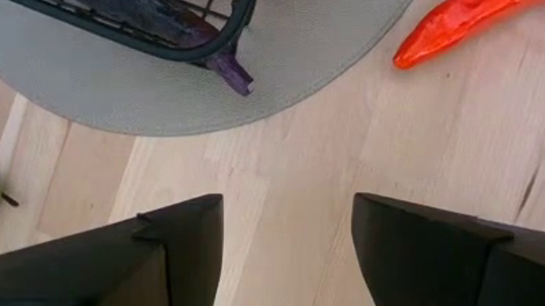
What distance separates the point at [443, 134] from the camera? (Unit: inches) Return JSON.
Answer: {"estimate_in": 11.5}
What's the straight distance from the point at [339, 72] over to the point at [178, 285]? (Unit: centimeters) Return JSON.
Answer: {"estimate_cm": 25.2}
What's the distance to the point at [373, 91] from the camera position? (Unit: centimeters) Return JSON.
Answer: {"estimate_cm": 30.0}
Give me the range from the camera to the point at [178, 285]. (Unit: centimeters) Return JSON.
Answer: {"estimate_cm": 6.7}
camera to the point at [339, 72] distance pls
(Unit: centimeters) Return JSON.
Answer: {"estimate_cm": 30.0}
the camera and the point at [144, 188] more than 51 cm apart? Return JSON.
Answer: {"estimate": false}
